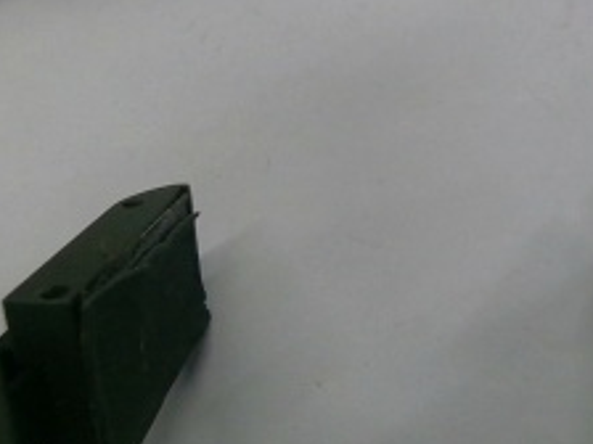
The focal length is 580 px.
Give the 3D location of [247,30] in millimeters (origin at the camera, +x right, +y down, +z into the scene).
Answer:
(-11, -45, 138)

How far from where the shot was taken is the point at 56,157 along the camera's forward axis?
0.127m

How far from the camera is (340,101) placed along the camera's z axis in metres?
0.126

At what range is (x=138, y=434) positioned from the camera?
0.077 m

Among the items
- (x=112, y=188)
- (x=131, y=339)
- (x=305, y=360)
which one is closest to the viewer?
(x=131, y=339)

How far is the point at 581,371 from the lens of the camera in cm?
9.5

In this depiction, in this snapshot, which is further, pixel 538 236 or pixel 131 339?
pixel 538 236

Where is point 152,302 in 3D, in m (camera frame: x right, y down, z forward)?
(-0.019, 0.011, 0.080)

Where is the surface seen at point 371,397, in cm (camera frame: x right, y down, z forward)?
(1.3, 3.0, 9.8)

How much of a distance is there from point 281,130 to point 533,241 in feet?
0.187

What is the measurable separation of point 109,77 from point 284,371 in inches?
3.06

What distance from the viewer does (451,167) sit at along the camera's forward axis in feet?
0.380

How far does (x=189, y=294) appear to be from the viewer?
3.61 inches

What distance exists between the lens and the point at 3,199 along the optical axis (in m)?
0.124

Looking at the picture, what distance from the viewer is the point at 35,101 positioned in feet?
0.442

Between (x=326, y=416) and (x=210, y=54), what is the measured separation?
0.085 meters

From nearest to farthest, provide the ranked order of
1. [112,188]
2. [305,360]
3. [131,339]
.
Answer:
[131,339] → [305,360] → [112,188]

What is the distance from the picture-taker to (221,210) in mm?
117

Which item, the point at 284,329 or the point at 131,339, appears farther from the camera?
the point at 284,329

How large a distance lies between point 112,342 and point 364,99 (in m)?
0.077

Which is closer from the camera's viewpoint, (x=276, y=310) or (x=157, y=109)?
(x=276, y=310)

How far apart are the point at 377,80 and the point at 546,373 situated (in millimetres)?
72

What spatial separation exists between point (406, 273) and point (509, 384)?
2.7 centimetres
